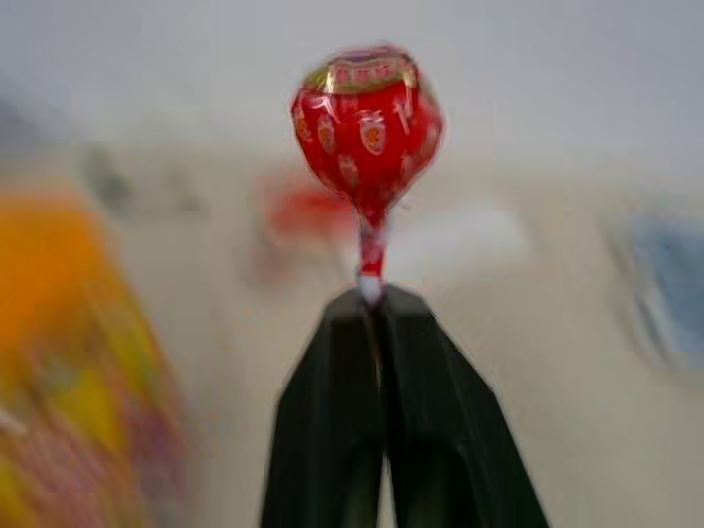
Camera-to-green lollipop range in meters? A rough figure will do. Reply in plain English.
There isn't a green lollipop in this view.
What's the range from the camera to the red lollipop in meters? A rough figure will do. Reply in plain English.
About 0.08 m from the camera.
